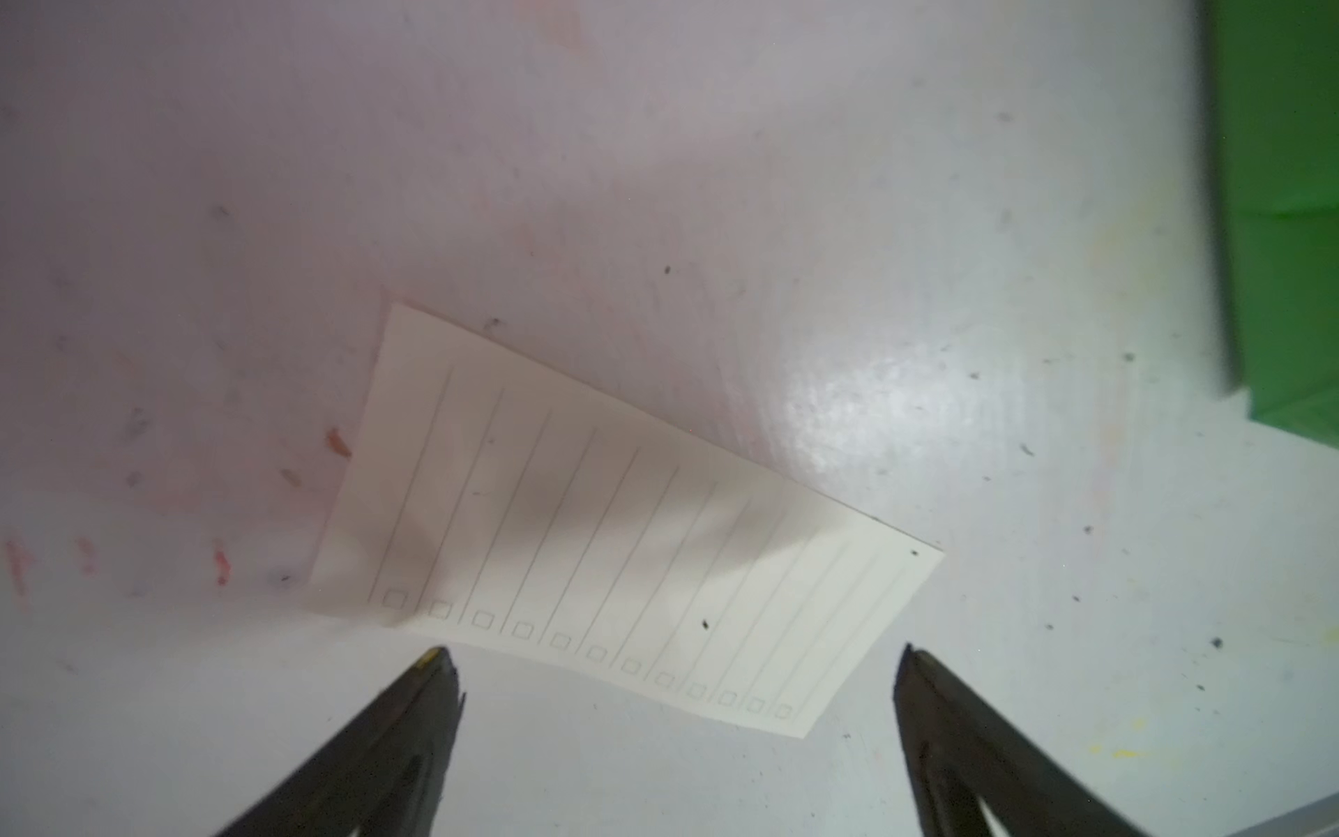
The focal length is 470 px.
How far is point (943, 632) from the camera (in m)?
0.136
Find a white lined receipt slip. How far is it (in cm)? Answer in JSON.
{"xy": [541, 527], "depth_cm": 10.7}
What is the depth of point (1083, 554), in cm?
13.1
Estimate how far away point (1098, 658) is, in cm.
14.9
